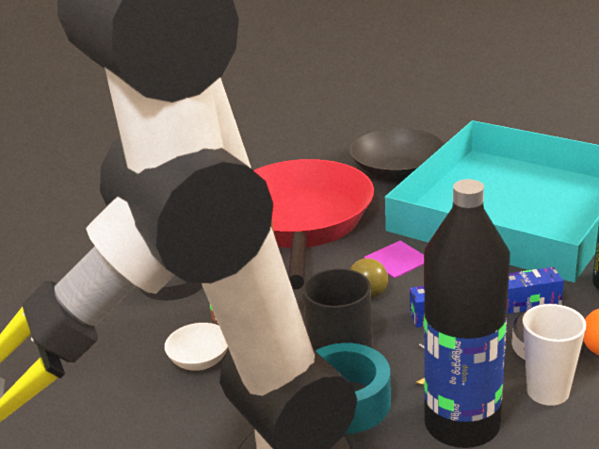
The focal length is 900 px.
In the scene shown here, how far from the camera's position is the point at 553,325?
1070 millimetres

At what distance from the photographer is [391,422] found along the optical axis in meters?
1.060

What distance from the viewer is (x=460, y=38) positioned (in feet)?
7.109

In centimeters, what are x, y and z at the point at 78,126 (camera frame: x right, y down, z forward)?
(-45.5, -20.2, 187.1)

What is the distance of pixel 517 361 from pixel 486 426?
15.5 cm

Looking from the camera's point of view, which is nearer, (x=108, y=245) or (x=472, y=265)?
(x=108, y=245)

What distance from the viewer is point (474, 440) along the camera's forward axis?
101.0 centimetres

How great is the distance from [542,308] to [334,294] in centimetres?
27.2

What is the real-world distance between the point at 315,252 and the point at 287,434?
0.541m

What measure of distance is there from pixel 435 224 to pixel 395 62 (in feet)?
2.569

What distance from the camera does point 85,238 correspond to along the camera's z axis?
58.14 inches

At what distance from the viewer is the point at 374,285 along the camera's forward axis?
1.243 m

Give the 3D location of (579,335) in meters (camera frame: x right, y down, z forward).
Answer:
(0.314, 0.124, 1.008)

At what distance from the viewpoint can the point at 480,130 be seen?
1612mm

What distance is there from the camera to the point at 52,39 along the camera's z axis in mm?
2377

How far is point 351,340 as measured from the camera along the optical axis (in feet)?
3.697

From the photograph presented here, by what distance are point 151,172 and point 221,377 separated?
0.336 metres

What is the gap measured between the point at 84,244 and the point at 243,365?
0.673 meters

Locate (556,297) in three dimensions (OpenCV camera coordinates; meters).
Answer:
(0.347, 0.099, 1.220)
